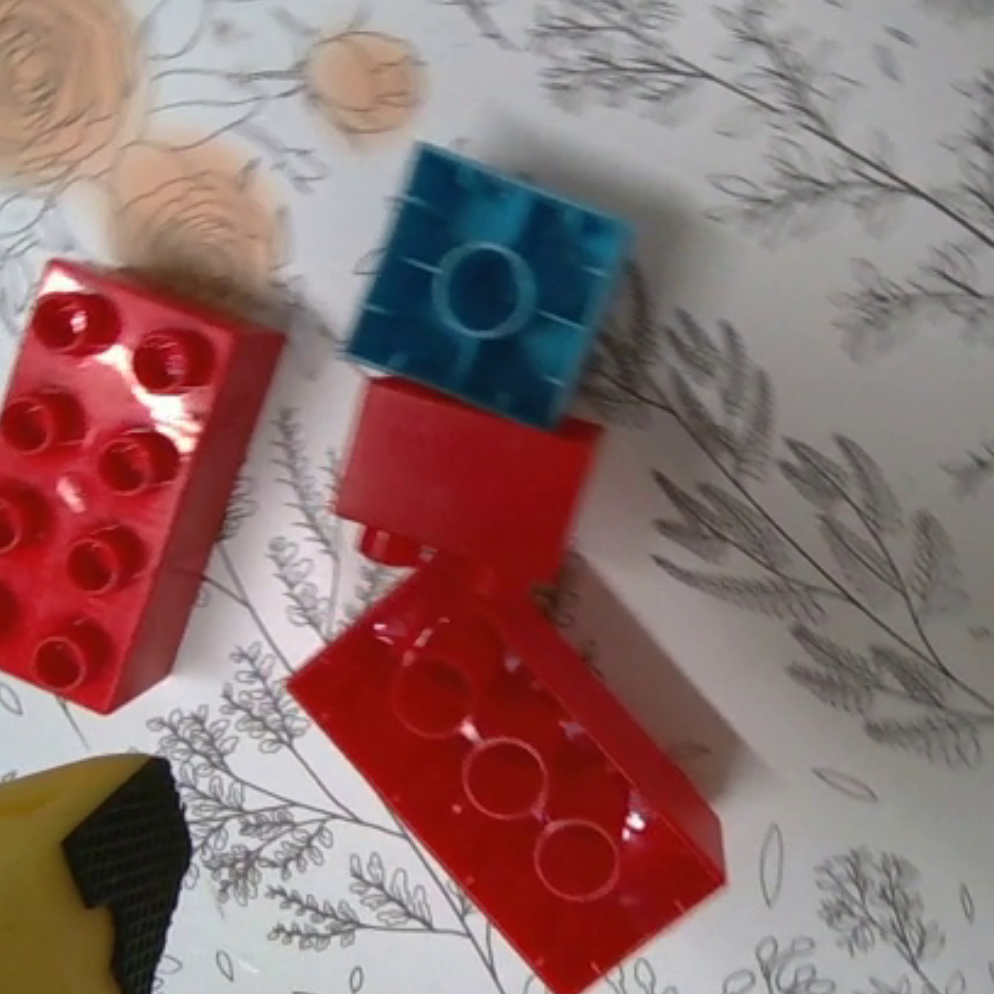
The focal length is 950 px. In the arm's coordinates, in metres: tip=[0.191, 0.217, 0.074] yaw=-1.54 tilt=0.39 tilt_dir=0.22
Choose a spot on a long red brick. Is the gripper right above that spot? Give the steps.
Long red brick: pixel (506, 810)
Going straight down, the gripper lands at: (622, 627)
Gap right in the picture ≈ -0.017 m
Gap up in the picture ≈ -0.021 m
Picture right, in the arm's axes = (cos(yaw), sin(yaw)) = (cos(-1.54), sin(-1.54)) = (0.031, -1.000)
Picture up, in the arm's axes = (-sin(yaw), cos(yaw)) = (1.000, 0.031)
Move = gap right × picture right + gap up × picture up = -0.017 × (0.031, -1.000) + (-0.021) × (1.000, 0.031) = (-0.022, 0.016) m
New position = tip + move = (0.191, 0.217) + (-0.022, 0.016) = (0.169, 0.233) m
Distance to move = √((-0.022)² + 0.016²) = 0.027 m
Lined up (within 0.02 m)? 0.027 ≥ 0.02, so no
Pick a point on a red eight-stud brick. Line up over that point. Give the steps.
Red eight-stud brick: pixel (103, 482)
Going straight down, the gripper lands at: (622, 627)
Gap right in the picture ≈ -0.074 m
Gap up in the picture ≈ 0.027 m
Picture right, in the arm's axes = (cos(yaw), sin(yaw)) = (cos(-1.54), sin(-1.54)) = (0.031, -1.000)
Picture up, in the arm's axes = (-sin(yaw), cos(yaw)) = (1.000, 0.031)
Move = gap right × picture right + gap up × picture up = -0.074 × (0.031, -1.000) + 0.027 × (1.000, 0.031) = (0.025, 0.075) m
New position = tip + move = (0.191, 0.217) + (0.025, 0.075) = (0.216, 0.292) m
Distance to move = √(0.025² + 0.075²) = 0.079 m
Lined up before the move (within 0.02 m)? 0.079 ≥ 0.02, so no
